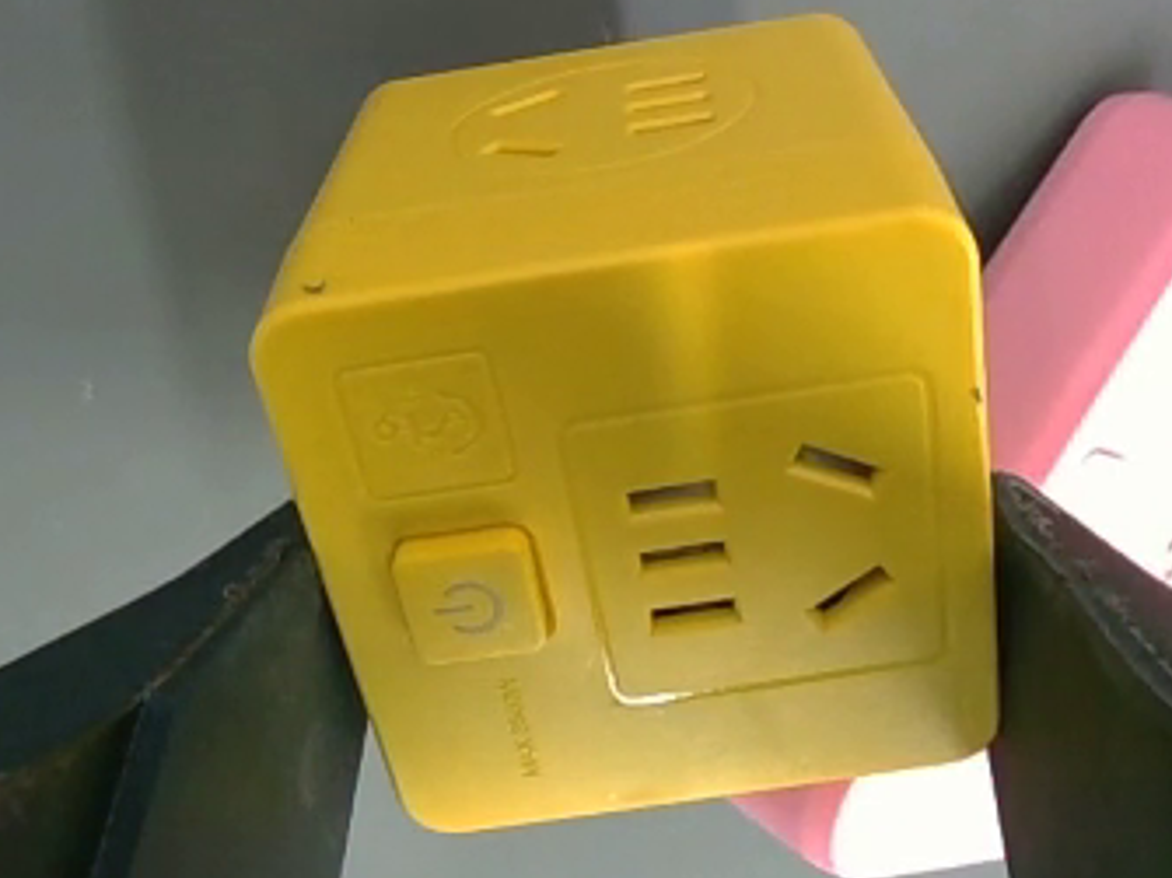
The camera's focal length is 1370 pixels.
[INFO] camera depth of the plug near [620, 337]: 11.0 cm
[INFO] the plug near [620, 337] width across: 5.7 cm
